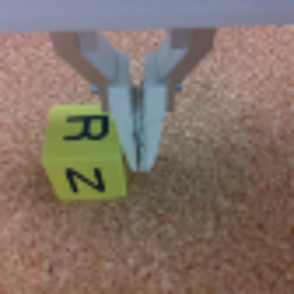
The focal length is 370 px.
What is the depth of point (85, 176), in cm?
18.4
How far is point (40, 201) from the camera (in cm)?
18.7
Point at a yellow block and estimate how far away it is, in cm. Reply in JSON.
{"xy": [82, 159], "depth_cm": 17.1}
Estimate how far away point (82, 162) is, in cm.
17.2
